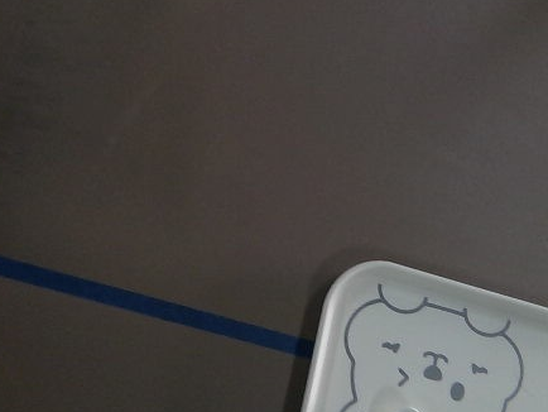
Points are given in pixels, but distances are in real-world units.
dist the point at 527,236 to the point at 512,242: 1.1 cm.
lens-to-point at 530,210 distance: 37.0 cm.
the point at 263,37 range from camera: 36.2 cm.
the point at 527,236 z distance from camera: 36.6 cm.
direct distance the point at 263,37–the point at 482,394: 25.2 cm.
